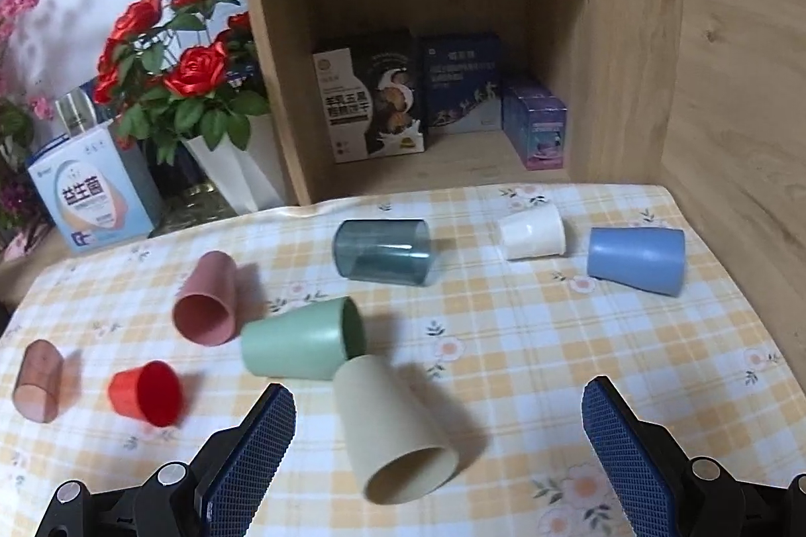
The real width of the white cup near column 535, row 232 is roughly 70 mm.
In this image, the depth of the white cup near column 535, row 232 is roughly 433 mm.
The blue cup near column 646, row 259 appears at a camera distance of 382 mm.
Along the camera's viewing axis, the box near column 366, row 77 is 637 mm out.
